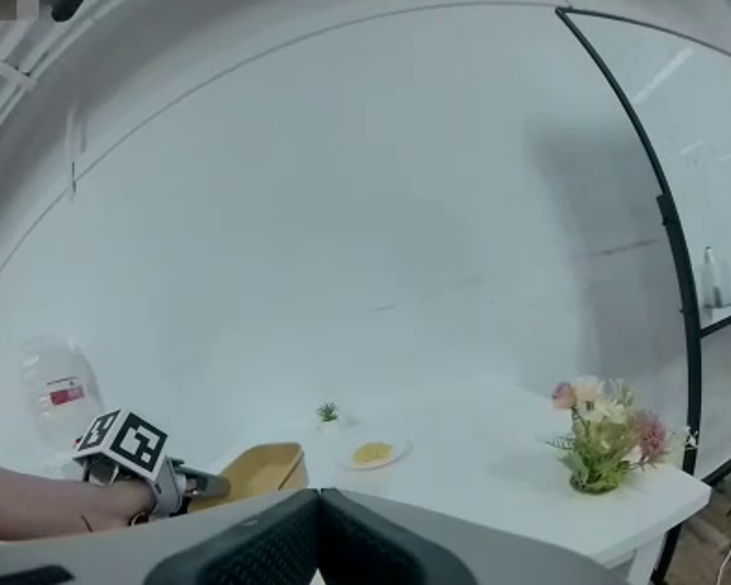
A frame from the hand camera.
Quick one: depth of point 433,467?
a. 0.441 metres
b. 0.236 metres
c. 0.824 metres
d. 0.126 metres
a. 0.441 metres
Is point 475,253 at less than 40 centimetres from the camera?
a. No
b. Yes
a. No
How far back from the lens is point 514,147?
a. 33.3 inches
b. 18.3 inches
a. 33.3 inches
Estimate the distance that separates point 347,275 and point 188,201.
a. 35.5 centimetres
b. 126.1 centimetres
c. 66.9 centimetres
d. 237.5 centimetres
c. 66.9 centimetres
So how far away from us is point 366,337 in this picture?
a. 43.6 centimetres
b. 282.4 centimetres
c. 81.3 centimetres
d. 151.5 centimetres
c. 81.3 centimetres
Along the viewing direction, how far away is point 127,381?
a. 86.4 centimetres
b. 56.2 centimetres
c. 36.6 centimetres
a. 86.4 centimetres
